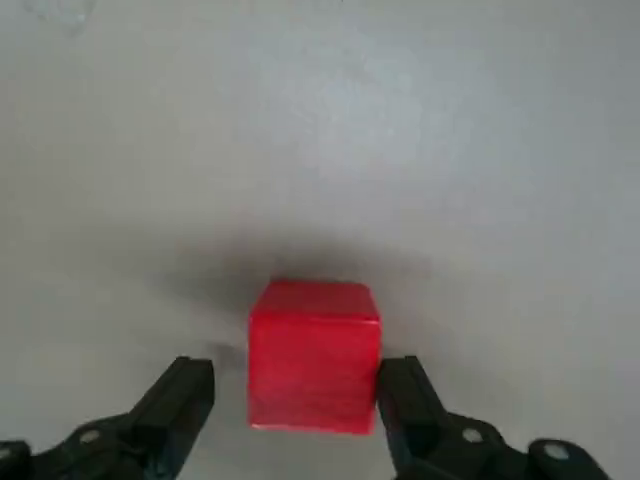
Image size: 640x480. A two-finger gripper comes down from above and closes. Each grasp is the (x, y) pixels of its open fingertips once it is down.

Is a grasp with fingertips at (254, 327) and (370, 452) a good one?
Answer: No

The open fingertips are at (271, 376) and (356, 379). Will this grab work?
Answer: No

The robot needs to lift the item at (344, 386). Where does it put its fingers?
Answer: [[235, 341], [394, 345]]

